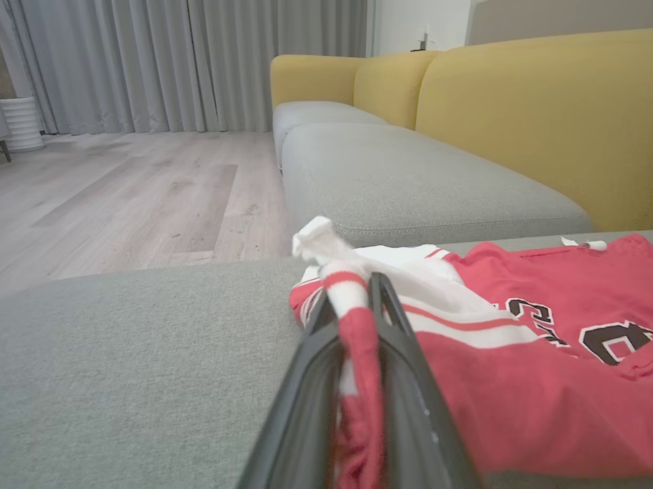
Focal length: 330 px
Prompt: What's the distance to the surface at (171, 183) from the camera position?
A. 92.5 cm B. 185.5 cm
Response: B.

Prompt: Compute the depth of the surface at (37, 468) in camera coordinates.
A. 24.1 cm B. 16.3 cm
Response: B.

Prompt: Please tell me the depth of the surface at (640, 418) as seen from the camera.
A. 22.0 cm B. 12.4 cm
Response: B.

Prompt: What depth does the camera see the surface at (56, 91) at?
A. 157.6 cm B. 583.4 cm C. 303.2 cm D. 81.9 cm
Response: C.

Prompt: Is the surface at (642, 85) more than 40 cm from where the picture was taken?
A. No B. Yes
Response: B.

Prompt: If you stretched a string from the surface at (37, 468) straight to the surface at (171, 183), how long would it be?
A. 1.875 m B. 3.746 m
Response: A.

